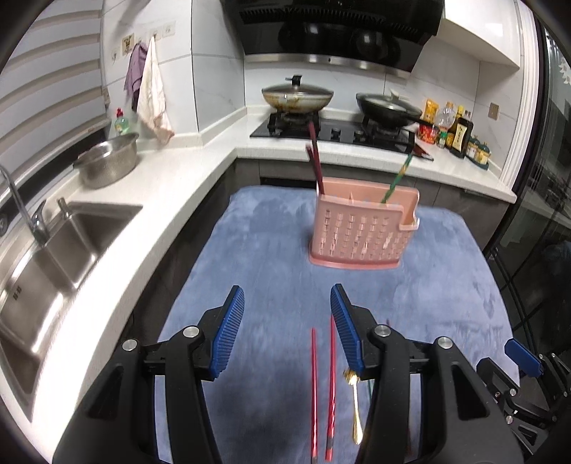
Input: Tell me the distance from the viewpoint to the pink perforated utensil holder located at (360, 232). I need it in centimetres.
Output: 34.3
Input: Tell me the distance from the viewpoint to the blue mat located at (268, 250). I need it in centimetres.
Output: 43.4
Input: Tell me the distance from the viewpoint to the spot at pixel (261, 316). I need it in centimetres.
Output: 33.0
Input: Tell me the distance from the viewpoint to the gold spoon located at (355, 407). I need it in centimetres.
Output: 21.7
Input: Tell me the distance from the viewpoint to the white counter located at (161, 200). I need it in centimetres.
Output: 46.3
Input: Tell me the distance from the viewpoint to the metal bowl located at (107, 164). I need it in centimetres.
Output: 49.4
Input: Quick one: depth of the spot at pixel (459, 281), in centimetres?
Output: 36.3
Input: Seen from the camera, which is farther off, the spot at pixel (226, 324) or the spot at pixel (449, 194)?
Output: spot at pixel (449, 194)
